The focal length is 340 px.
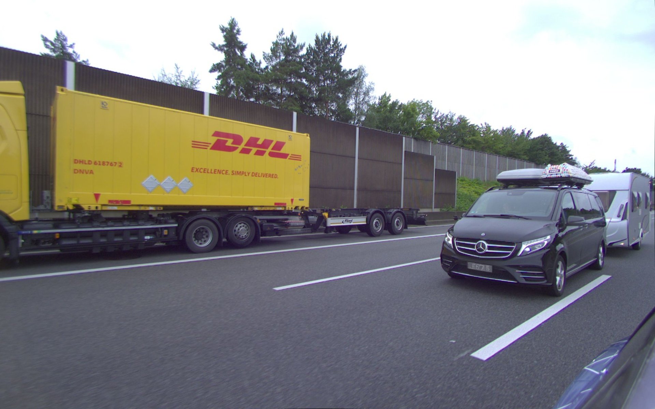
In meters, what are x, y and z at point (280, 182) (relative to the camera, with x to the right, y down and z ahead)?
(-1.47, -0.61, 11.76)

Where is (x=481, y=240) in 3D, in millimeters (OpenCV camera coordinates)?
(2776, 669, 5920)

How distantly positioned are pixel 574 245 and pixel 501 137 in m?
62.1

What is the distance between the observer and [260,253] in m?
9.75

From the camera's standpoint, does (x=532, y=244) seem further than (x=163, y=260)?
No

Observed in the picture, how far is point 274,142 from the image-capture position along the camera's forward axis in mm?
11573

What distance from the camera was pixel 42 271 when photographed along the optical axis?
724cm

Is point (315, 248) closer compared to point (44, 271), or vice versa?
point (44, 271)

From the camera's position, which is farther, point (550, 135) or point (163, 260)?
point (550, 135)

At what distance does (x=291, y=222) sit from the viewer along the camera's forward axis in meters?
12.8

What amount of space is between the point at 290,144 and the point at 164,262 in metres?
5.68

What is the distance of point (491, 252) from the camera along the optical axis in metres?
5.94

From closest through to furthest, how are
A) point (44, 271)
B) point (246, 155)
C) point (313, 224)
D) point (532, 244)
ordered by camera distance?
point (532, 244)
point (44, 271)
point (246, 155)
point (313, 224)

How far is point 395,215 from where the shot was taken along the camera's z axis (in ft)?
53.1

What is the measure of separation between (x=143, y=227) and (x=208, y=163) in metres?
2.48

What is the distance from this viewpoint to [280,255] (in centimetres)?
942

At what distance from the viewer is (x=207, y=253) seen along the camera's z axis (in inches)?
379

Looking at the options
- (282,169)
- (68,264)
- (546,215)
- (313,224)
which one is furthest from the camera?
(313,224)

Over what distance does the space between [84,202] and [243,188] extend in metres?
4.20

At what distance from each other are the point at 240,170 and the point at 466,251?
7.19 meters

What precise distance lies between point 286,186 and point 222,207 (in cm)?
226

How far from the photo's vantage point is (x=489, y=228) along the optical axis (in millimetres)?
5975

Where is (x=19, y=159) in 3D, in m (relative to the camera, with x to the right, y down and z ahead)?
(-6.60, -0.86, 7.37)
